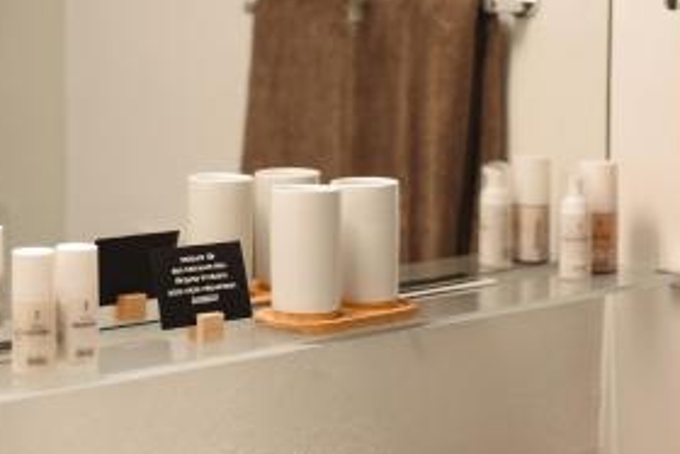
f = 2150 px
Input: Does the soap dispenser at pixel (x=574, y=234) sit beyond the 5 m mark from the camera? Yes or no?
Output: No.
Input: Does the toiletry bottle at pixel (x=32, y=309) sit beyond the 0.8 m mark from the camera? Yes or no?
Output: Yes.
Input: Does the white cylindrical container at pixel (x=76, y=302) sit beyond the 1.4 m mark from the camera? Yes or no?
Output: Yes.
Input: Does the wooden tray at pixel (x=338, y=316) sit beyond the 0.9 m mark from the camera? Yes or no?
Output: Yes.
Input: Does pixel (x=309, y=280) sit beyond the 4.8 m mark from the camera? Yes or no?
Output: No.
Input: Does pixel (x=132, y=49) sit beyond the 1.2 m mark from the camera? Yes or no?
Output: Yes.
